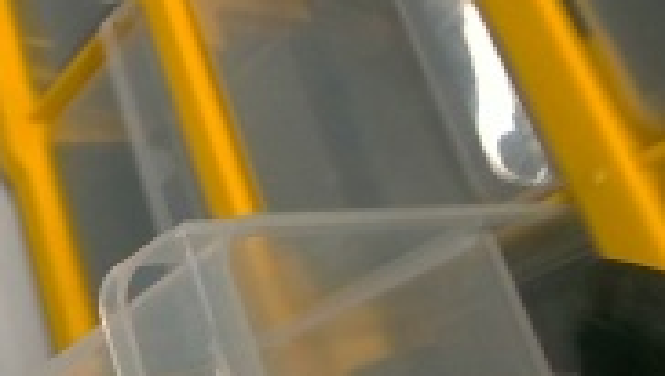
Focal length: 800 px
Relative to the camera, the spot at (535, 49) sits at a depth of 170 millimetres.
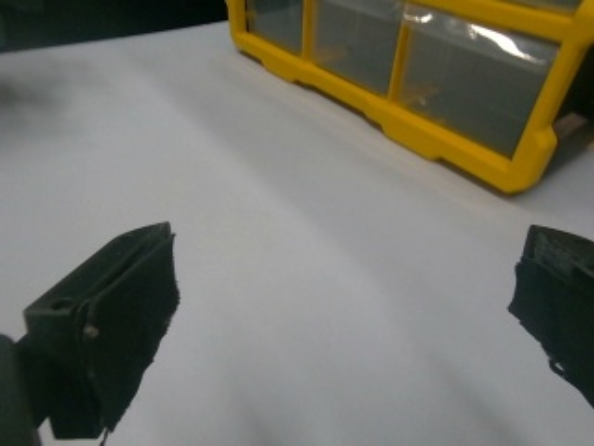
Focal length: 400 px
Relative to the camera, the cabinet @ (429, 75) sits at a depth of 311 millimetres.
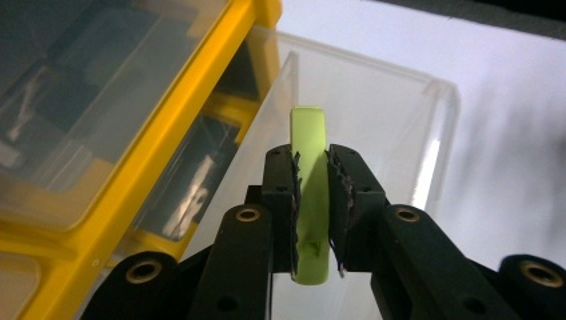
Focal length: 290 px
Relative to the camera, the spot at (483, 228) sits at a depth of 285 millimetres.
